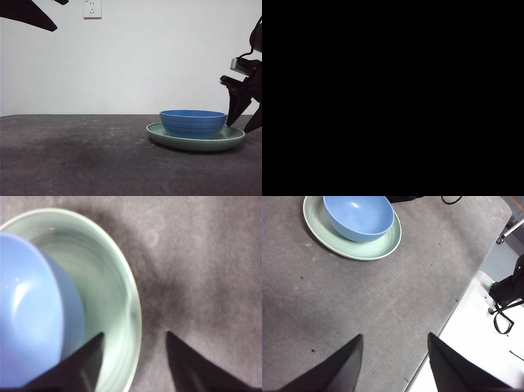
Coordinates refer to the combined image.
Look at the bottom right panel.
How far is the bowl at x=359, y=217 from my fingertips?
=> Close to 36.6 centimetres.
